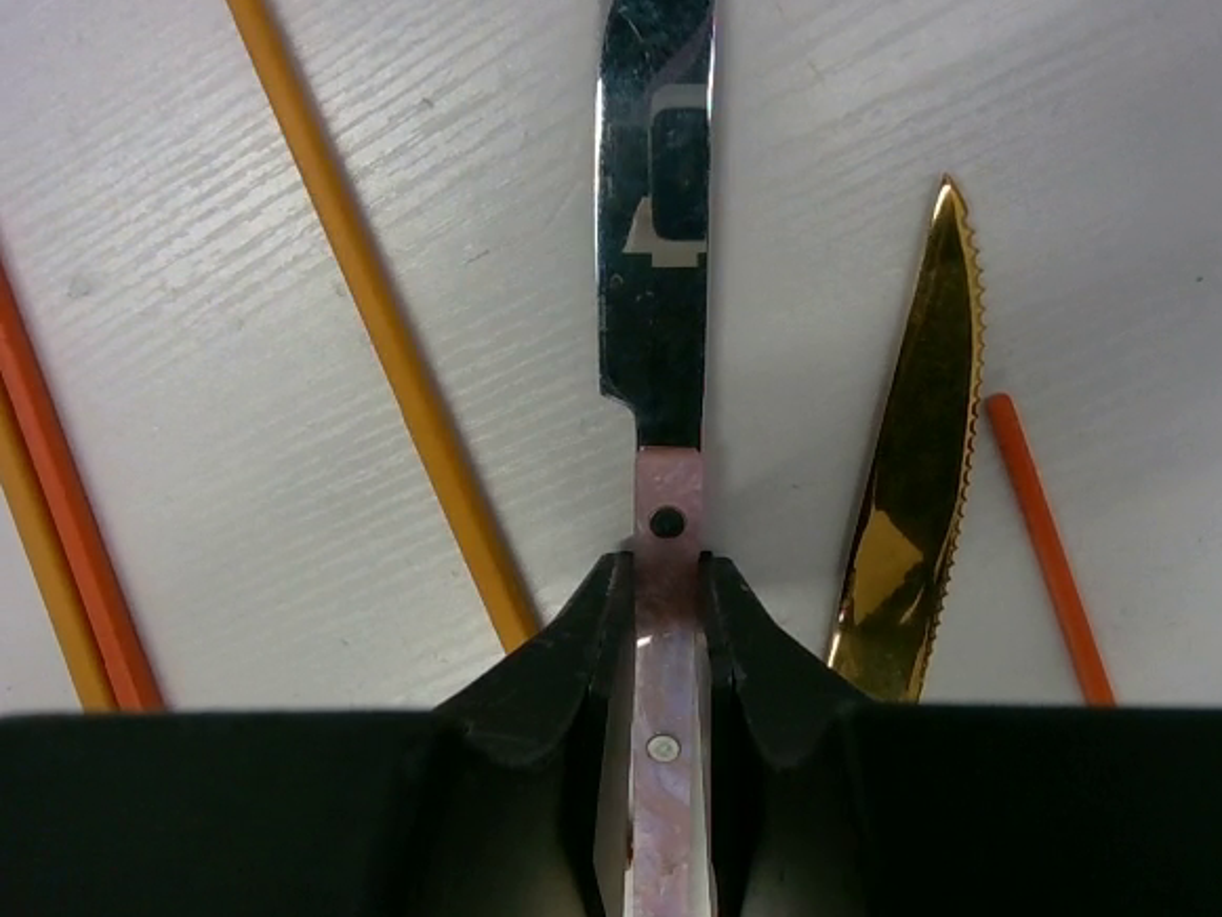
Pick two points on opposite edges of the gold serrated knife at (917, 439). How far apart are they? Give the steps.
Physical size ~ 1.6 cm
Edge pixels: (880, 431), (973, 452)
Apparent size = sqrt((973 - 880)**2 + (452 - 431)**2) = 95 px
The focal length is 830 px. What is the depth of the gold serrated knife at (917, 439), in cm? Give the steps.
Distance = focal length * physical size / apparent size = 830 * 1.6 / 95 = 14.0 cm
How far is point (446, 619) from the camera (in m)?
0.153
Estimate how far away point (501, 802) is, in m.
0.045
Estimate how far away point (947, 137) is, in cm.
12.3
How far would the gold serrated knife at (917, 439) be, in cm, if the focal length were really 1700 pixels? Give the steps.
Distance = focal length * physical size / apparent size = 1700 * 1.6 / 95 = 28.6 cm
